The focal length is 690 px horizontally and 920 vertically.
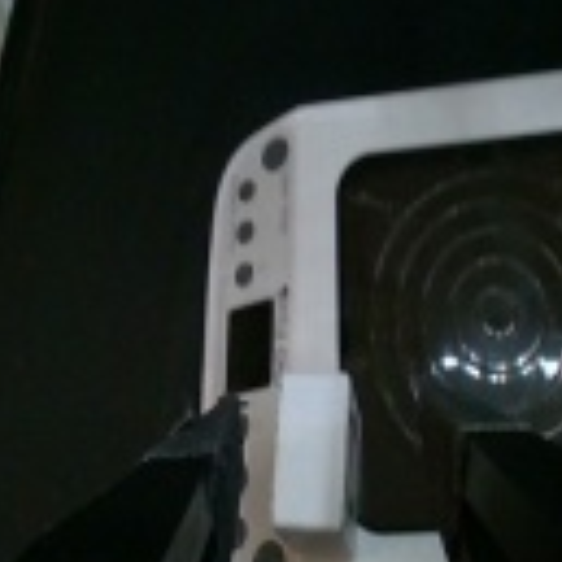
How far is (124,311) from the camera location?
0.286 meters

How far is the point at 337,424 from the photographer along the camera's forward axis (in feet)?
0.677

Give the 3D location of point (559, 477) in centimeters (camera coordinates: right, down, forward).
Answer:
(4.0, 2.1, 9.6)

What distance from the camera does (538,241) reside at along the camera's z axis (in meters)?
0.246

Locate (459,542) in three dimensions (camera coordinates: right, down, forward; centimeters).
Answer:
(3.2, 3.6, 12.1)

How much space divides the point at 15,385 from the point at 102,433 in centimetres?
4.5

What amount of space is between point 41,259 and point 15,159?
4.6cm

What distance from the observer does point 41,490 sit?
0.266 metres

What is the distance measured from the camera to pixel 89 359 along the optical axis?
28.2 centimetres

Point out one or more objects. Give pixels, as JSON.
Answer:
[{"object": "stove", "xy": [481, 328]}]

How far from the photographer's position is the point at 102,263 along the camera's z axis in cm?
29.7

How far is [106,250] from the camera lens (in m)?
0.298

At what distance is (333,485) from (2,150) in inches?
8.49

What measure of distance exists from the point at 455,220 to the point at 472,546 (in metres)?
0.151

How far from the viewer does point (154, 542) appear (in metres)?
0.088
